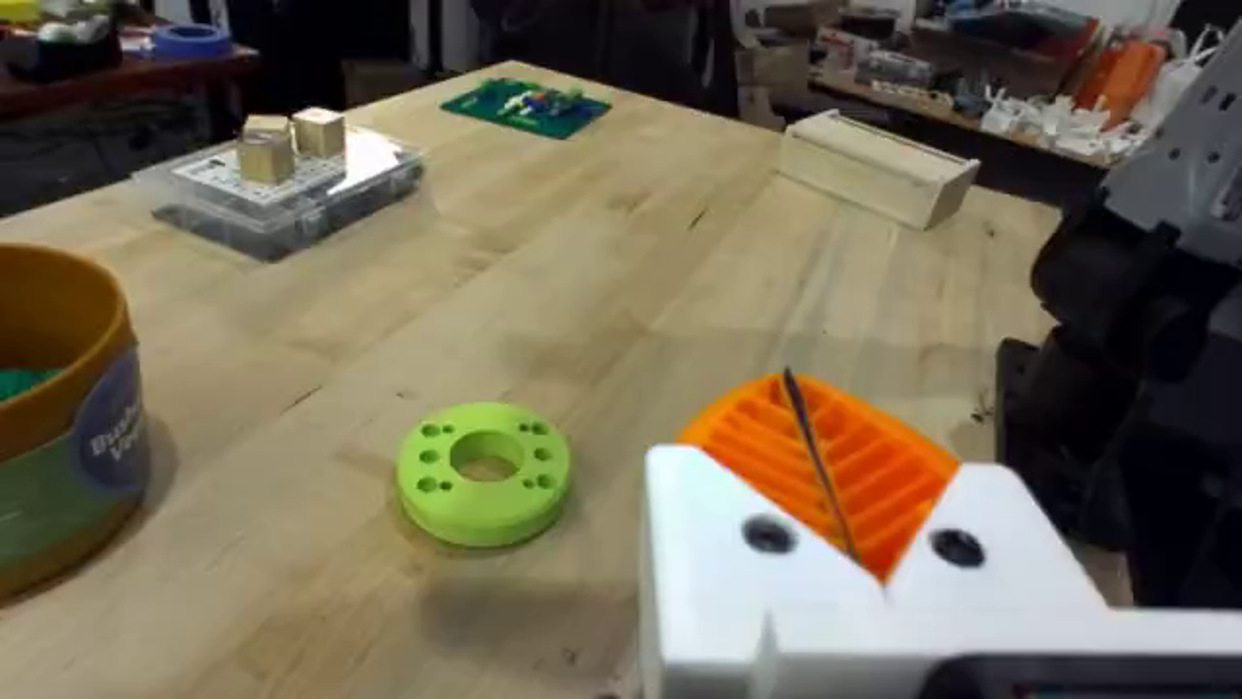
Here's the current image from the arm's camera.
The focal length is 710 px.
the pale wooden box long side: 200 mm
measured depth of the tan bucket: 258 mm
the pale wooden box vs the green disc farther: the pale wooden box
